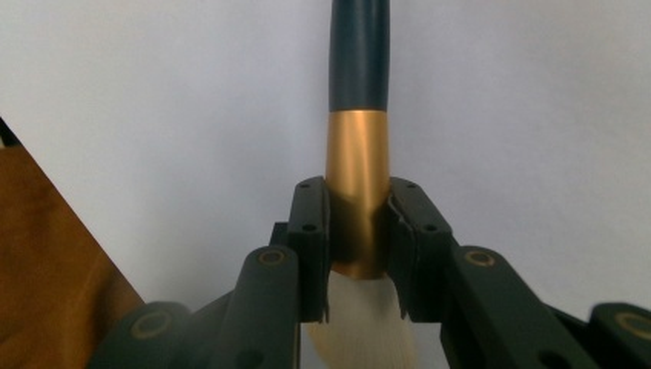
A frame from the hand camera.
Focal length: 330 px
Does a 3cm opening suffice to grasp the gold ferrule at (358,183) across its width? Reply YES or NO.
YES
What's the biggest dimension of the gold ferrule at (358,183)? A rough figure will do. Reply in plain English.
Around 4cm, longest side.
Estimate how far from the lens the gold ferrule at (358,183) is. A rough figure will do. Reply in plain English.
Somewhere near 8cm.
